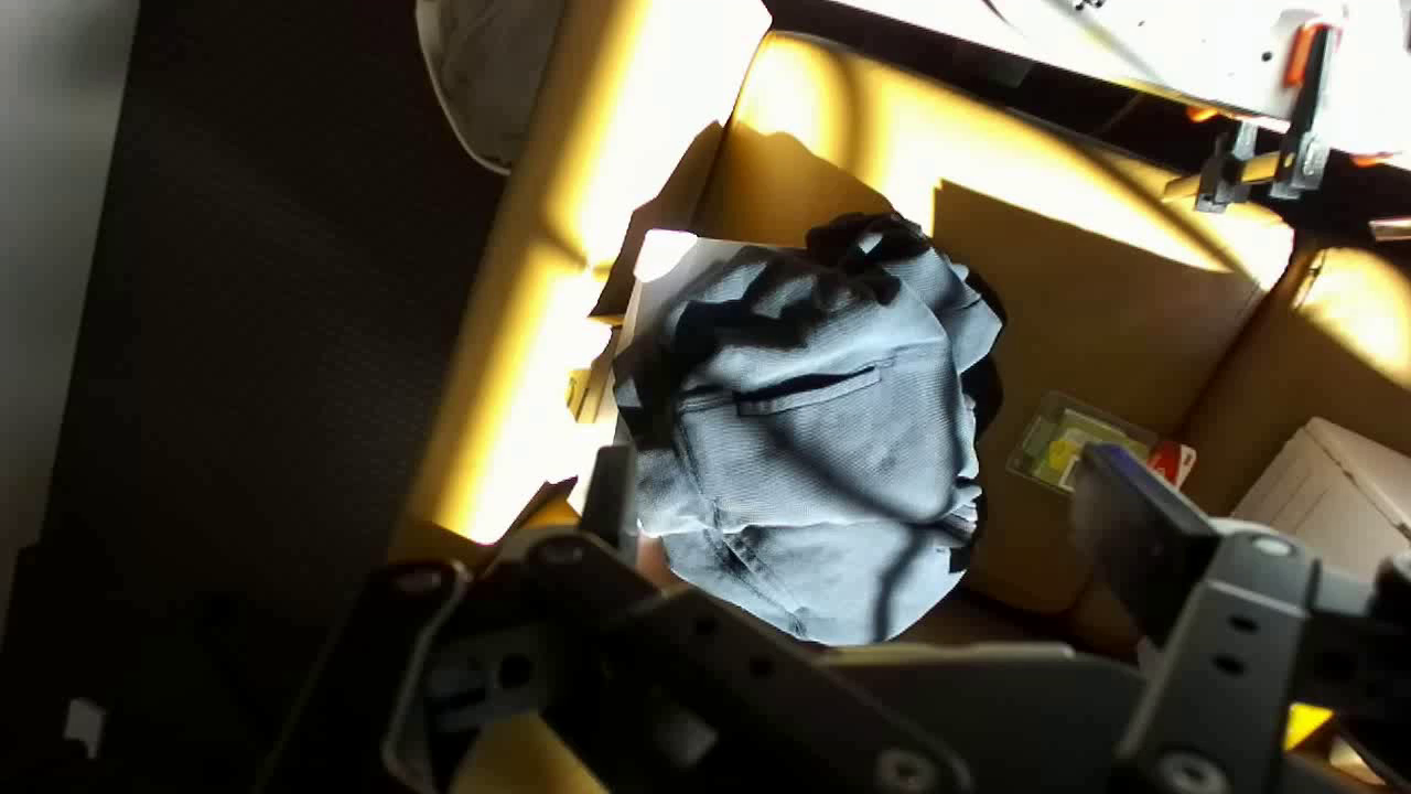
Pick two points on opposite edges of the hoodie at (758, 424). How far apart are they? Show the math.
Real span ≈ 33.0 cm
Edge pixels: (619, 418), (980, 434)
Span in pixels = √((980 - 619)² + (434 - 418)²) = 361 px
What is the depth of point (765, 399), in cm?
63.5
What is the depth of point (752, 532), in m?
0.674
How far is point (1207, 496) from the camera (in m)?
0.815
